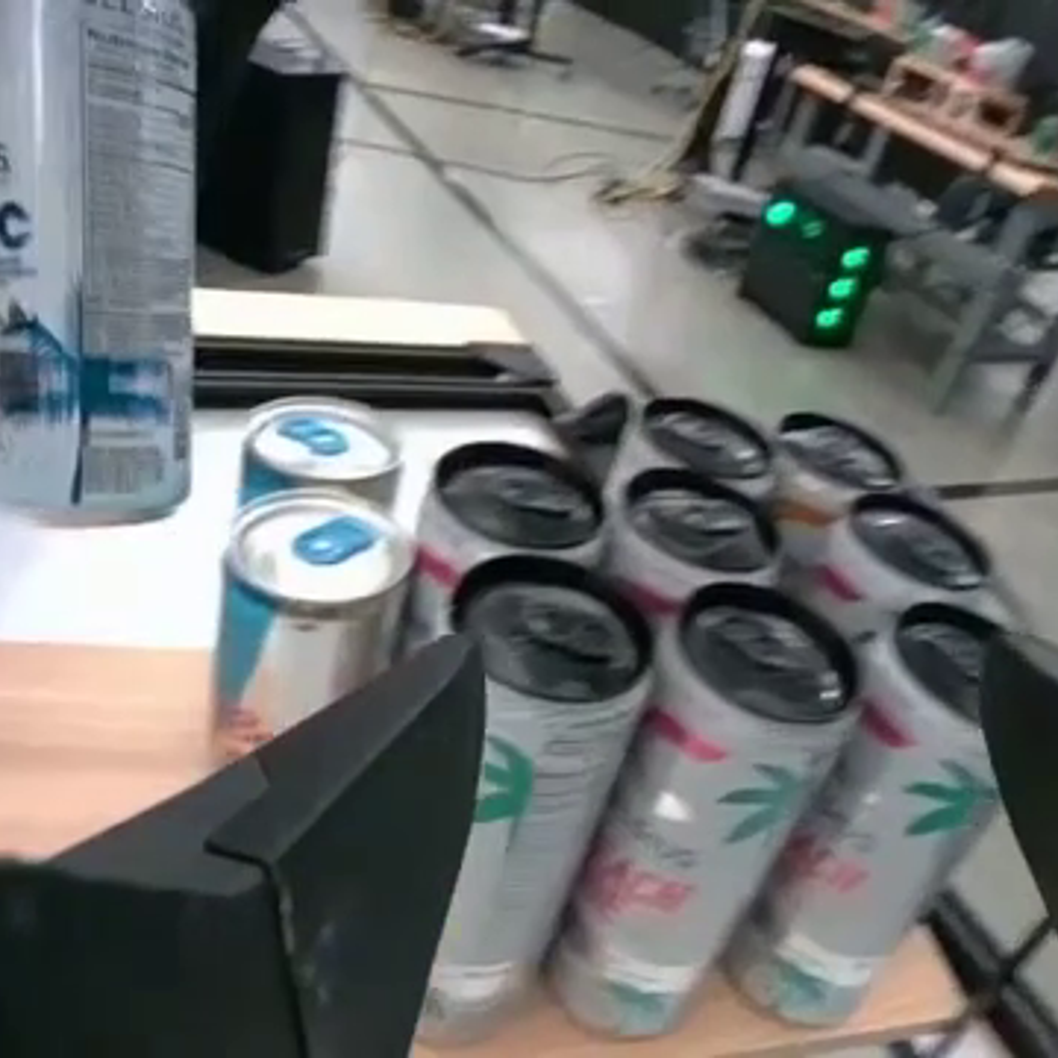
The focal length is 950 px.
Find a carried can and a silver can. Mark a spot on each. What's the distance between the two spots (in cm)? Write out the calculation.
Carried can: pixel (92, 63), depth ~ 25.1 cm
Silver can: pixel (318, 556), depth ~ 27.0 cm
Gap across the image ~ 14.3 cm
Depth gap = 27.0 - 25.1 = 1.9 cm
Distance = sqrt(gap across the image**2 + depth gap**2) = sqrt(14.3**2 + 1.9**2) = 14.4 cm
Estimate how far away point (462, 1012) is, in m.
0.288
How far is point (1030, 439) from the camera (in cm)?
338.3
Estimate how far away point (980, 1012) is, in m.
0.385
